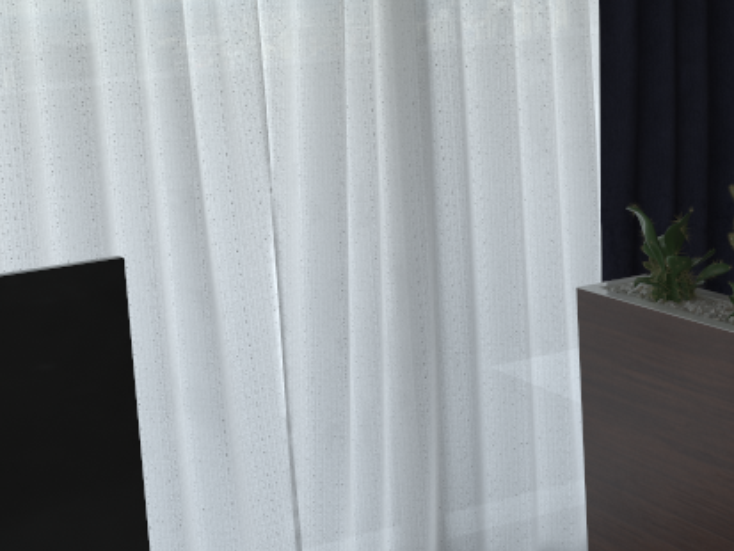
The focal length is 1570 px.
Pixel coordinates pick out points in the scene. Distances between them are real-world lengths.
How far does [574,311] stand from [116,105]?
1394 millimetres

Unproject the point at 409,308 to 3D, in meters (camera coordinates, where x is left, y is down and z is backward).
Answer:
(-0.11, 0.08, -3.93)

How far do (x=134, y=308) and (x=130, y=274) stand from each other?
8cm

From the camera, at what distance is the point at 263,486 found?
3839 millimetres

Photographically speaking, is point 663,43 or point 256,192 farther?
point 663,43

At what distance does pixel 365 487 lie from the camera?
397cm

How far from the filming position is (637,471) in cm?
318

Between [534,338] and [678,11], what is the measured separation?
0.94m

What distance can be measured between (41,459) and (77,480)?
6cm

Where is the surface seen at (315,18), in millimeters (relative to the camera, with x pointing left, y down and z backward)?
(122, -610, -3694)

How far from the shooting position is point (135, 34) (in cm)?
348

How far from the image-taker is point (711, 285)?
4358 mm

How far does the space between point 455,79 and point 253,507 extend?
3.81 ft

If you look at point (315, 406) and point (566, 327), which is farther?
point (566, 327)

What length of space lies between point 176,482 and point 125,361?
5.10 ft

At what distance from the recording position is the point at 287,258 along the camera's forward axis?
3.76 meters

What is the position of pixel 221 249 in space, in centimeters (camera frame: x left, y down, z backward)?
(34, -6, -370)

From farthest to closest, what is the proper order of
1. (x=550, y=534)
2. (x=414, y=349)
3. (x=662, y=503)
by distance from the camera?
(x=550, y=534), (x=414, y=349), (x=662, y=503)

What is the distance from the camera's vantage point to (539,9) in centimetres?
397

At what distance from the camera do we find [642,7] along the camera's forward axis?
161 inches

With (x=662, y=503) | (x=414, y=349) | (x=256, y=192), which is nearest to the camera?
(x=662, y=503)

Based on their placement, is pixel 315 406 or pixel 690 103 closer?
pixel 315 406

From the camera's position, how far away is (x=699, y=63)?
415 cm
